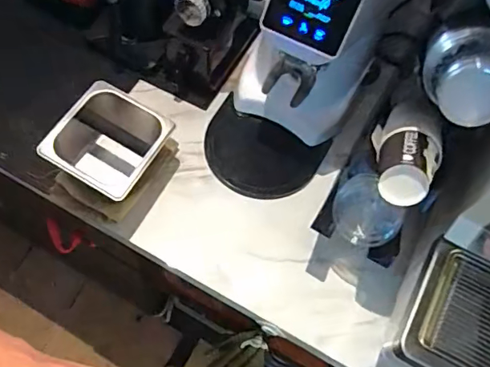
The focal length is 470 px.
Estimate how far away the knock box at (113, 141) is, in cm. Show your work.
Opposite edges: (65, 113), (148, 168)
Physical size ≈ 17.0 cm
Size in pixels = √((148 - 65)² + (168 - 113)²) = 100 px
Distance from the camera = focal length · physical size / size in pixels = 470 · 17.0 / 100 = 79.9 cm
